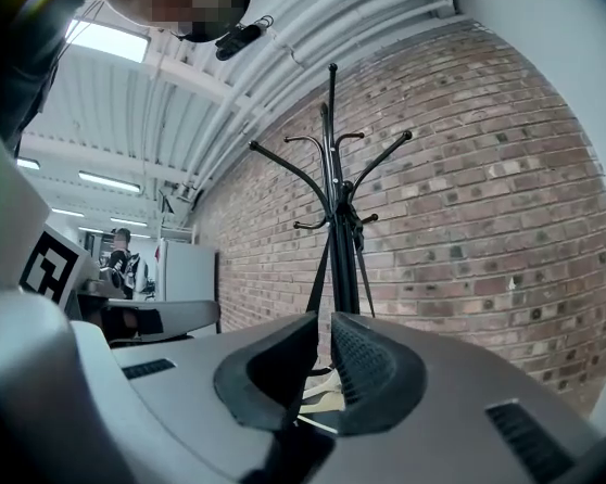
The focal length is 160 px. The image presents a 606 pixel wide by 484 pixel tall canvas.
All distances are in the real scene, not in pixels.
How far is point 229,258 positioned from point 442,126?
1759mm

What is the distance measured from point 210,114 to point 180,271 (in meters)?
1.74

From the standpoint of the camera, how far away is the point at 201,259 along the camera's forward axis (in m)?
1.59

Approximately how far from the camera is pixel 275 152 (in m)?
1.17

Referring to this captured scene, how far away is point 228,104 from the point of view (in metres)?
1.04

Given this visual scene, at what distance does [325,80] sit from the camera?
2.910 feet

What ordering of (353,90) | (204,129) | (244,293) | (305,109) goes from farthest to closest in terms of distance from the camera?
(204,129) > (244,293) > (305,109) > (353,90)

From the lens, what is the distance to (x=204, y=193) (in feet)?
9.16

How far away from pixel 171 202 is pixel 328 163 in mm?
3923

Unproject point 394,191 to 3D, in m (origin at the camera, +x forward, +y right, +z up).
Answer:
(0.542, 0.344, 0.189)

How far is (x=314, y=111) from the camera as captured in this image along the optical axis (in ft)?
3.01

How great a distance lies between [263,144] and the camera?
1.34 meters

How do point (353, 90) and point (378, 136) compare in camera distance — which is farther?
point (353, 90)

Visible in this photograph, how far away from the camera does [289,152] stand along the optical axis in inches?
41.01

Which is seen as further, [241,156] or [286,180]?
[241,156]

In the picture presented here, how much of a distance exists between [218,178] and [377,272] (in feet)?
8.17

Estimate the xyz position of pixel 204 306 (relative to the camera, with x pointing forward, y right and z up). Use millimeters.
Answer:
(140, -93, -61)

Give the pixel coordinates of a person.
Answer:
(121, 255)
